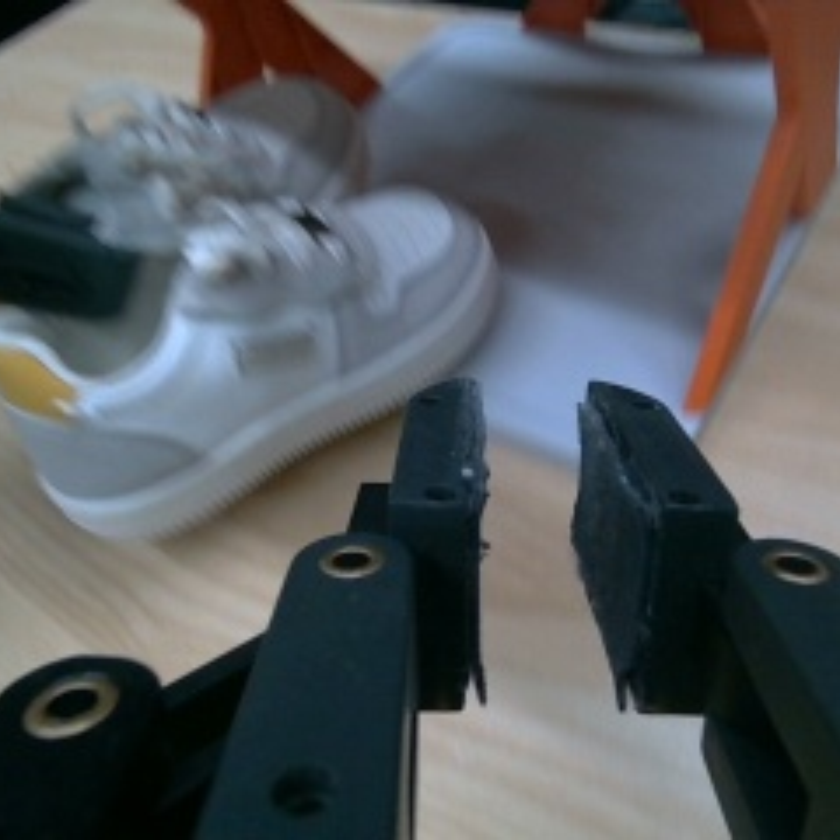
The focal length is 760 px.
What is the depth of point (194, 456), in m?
0.219
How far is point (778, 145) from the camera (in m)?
0.213
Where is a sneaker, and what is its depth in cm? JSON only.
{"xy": [316, 309], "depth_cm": 21.8}
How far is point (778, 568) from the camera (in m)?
0.074
